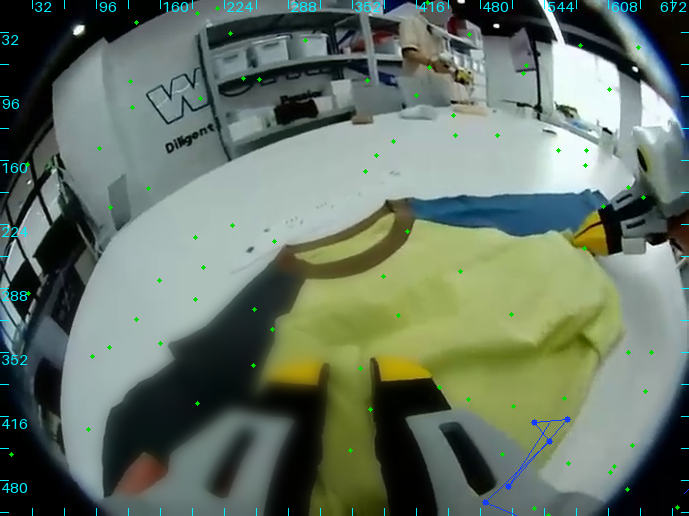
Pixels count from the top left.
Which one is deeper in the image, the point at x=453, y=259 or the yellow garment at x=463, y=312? The point at x=453, y=259.
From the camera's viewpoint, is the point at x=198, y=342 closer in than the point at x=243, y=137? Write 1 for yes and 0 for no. 1
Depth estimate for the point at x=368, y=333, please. 5 inches.
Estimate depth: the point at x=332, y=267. 8 inches.
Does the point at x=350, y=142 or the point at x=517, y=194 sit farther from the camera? The point at x=350, y=142.
